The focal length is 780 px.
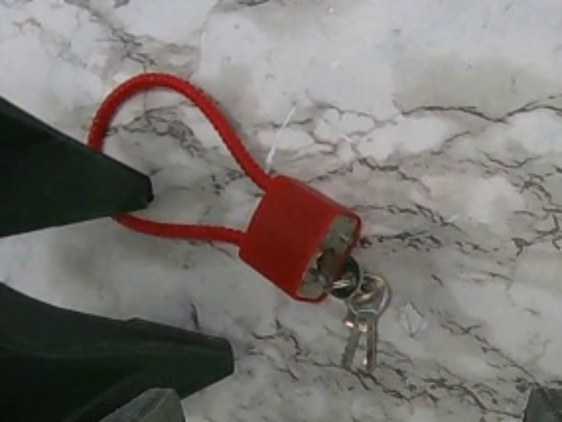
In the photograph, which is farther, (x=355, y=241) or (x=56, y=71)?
(x=56, y=71)

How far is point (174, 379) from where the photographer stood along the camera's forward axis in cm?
24.6

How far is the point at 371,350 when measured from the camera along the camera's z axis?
0.254m

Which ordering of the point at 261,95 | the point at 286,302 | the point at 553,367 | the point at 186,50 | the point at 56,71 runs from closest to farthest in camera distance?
the point at 553,367
the point at 286,302
the point at 261,95
the point at 186,50
the point at 56,71

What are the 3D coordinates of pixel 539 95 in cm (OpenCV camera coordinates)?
(8.1, -3.6, 24.1)

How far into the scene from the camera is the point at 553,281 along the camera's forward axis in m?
0.225

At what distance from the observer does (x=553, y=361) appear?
220mm

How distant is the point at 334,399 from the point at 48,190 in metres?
0.131

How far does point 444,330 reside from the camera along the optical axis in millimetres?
241

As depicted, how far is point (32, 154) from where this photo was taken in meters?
0.290

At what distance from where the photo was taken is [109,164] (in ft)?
1.001

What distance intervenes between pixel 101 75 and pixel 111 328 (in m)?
0.159

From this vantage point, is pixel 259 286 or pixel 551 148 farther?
pixel 259 286

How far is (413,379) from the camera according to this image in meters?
0.244

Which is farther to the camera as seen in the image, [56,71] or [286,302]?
[56,71]

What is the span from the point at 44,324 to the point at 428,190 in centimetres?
12.5

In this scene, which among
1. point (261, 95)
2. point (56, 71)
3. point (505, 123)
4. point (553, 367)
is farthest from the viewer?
point (56, 71)

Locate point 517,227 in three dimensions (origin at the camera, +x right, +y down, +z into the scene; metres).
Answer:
(0.073, 0.005, 0.235)

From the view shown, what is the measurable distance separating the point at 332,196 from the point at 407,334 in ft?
0.188

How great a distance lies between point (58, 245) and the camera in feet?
1.146

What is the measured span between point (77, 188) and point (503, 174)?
15.8 centimetres

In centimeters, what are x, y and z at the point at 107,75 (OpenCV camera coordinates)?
(-7.2, -5.6, 35.3)
